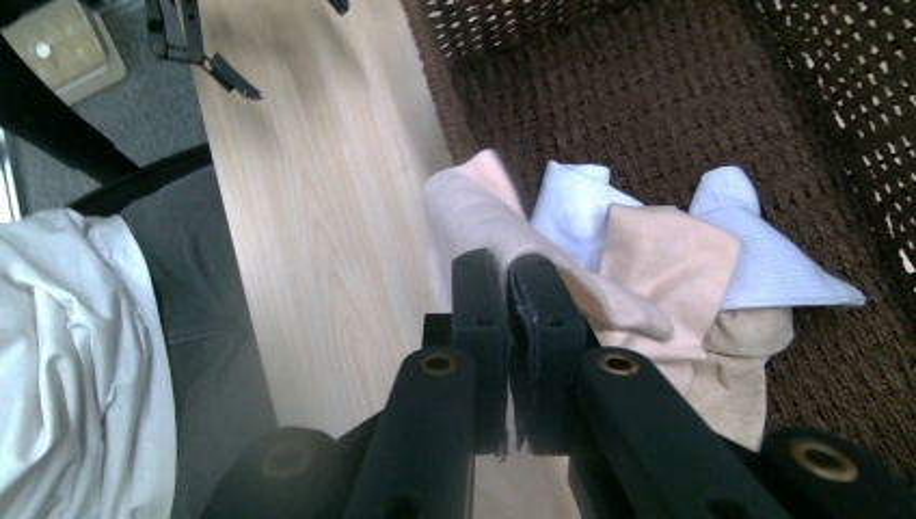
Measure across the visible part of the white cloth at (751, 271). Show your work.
Actual size ≈ 5.9 cm
Edge pixels: (721, 301), (786, 237)
Size in pixels = sqrt((786 - 721)^2 + (301 - 237)^2) = 91 px
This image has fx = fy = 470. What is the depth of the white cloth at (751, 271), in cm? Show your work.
Distance from the camera = focal length * actual size / size in pixels = 470 * 5.9 / 91 = 30.5 cm
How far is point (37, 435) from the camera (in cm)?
32.0
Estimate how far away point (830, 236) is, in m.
0.32
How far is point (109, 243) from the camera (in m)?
0.45
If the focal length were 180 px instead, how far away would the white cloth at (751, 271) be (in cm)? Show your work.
Distance from the camera = focal length * actual size / size in pixels = 180 * 5.9 / 91 = 11.7 cm
